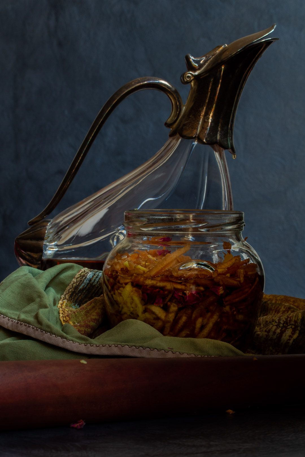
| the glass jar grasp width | 4.0 inches |
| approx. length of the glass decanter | 10.9 inches |
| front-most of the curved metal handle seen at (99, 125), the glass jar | The glass jar |
